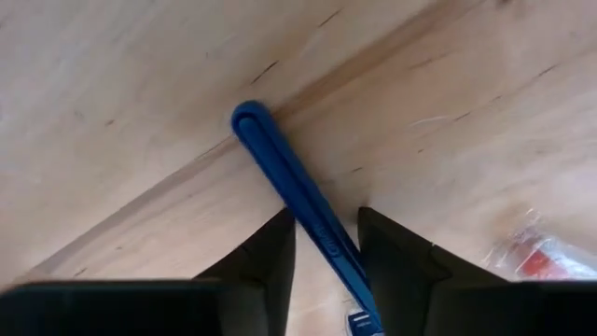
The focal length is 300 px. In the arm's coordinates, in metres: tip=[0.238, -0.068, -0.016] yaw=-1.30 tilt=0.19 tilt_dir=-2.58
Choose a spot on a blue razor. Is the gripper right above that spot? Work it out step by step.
Blue razor: pixel (294, 190)
Where the gripper would land: (328, 223)
Error right in the image ≈ -0.012 m
Error up in the image ≈ 0.020 m
Image right, in the arm's axes = (cos(yaw), sin(yaw)) = (cos(-1.30), sin(-1.30)) = (0.267, -0.964)
Image up, in the arm's axes = (-sin(yaw), cos(yaw)) = (0.964, 0.267)
Move = error right × image right + error up × image up = -0.012 × (0.267, -0.964) + 0.020 × (0.964, 0.267) = (0.016, 0.017) m
New position = tip + move = (0.238, -0.068) + (0.016, 0.017) = (0.254, -0.051) m
Distance to move = √(0.016² + 0.017²) = 0.023 m
Lined up (within 0.02 m)? 0.023 ≥ 0.02, so no
